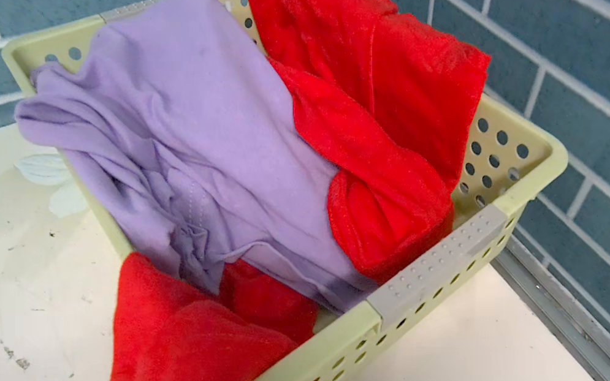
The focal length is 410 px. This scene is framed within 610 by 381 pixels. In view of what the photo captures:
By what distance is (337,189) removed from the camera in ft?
0.781

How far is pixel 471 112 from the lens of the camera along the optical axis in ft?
0.806

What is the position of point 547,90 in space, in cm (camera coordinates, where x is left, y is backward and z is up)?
(-16.4, -27.1, 6.2)

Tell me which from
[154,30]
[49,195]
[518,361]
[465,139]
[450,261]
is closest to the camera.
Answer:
[450,261]

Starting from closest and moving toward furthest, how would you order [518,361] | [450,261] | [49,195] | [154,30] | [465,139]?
[450,261], [518,361], [465,139], [154,30], [49,195]

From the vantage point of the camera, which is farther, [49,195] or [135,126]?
[49,195]

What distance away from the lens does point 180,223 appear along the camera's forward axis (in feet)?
0.775

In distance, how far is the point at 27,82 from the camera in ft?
0.939

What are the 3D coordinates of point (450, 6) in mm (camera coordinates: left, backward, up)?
(-119, -342, 134)

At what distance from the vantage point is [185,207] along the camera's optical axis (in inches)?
9.70

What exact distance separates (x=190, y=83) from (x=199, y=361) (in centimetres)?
16.1

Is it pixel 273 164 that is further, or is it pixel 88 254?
pixel 88 254

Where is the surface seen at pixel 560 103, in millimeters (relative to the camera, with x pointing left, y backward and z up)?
(-170, -264, 53)

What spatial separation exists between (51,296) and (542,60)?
349 mm

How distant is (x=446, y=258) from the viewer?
170mm

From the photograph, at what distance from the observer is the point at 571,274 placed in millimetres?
291

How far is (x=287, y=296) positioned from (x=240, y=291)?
0.028 meters

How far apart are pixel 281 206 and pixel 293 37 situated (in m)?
0.181

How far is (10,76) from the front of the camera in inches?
16.39

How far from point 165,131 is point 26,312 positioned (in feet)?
0.463

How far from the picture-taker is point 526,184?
0.640 ft

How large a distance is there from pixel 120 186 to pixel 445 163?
0.643 feet

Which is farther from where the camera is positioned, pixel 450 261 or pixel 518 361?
pixel 518 361
